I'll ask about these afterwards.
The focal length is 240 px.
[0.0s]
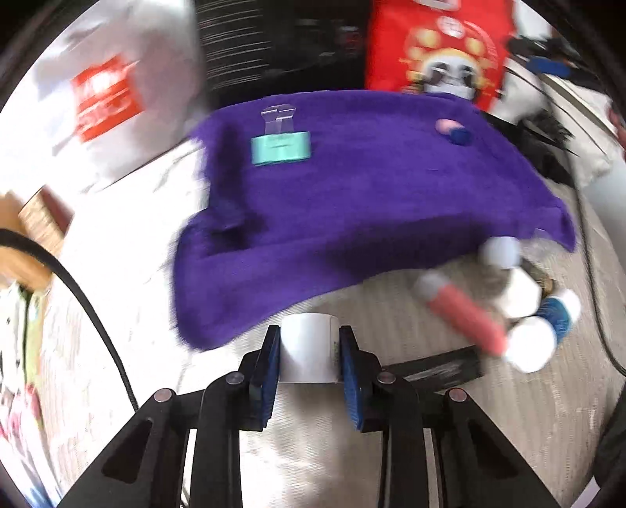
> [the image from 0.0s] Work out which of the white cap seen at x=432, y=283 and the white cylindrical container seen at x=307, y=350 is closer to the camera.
white cylindrical container
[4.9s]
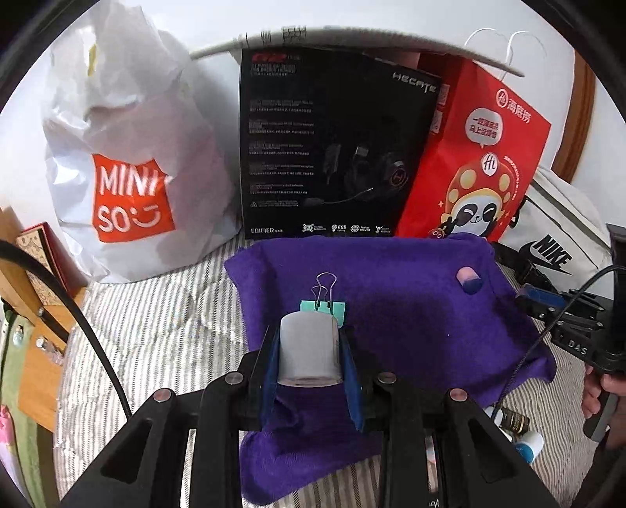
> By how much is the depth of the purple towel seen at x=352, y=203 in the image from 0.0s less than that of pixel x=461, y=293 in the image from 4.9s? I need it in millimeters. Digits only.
101
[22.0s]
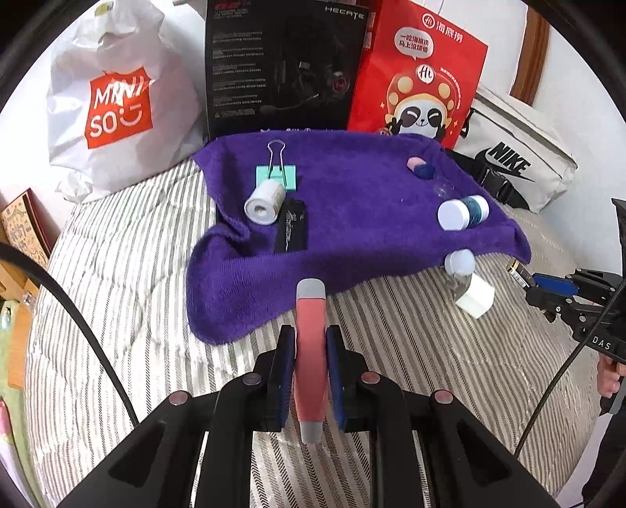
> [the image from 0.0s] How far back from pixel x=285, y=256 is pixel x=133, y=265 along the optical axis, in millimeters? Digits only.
35
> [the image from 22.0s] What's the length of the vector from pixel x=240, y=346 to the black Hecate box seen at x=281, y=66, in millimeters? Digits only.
322
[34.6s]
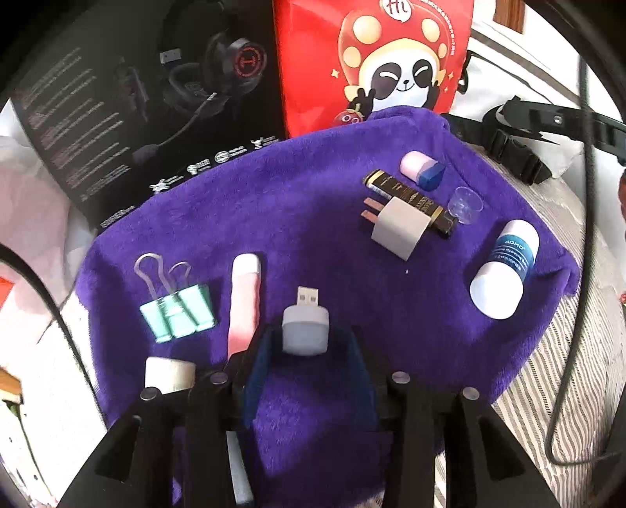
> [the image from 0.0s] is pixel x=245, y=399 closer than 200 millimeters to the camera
Yep.
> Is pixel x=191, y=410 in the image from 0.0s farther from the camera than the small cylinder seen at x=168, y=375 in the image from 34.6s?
Nope.
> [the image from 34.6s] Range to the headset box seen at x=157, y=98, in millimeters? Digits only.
112
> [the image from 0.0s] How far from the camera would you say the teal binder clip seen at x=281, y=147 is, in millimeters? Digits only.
192
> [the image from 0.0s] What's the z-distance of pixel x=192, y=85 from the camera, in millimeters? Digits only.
204
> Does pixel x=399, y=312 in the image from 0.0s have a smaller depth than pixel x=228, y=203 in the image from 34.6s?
Yep.
